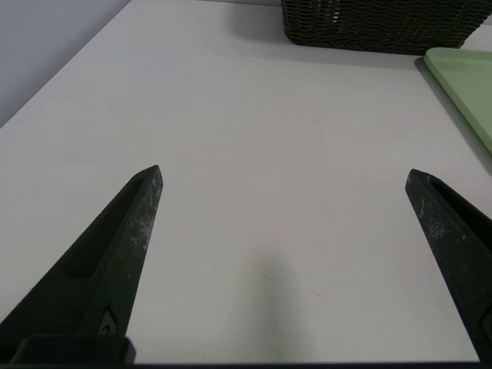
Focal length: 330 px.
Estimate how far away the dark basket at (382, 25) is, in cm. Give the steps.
Physical size ≈ 24.0 cm
Edges: (283, 27), (478, 27)
Apparent size = 478 − 283 = 195 px
Depth = focal length × physical size / apparent size = 330 × 24.0 / 195 = 40.6 cm
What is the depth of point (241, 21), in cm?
49.4
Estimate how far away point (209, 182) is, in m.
0.249
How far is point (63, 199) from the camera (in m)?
0.229
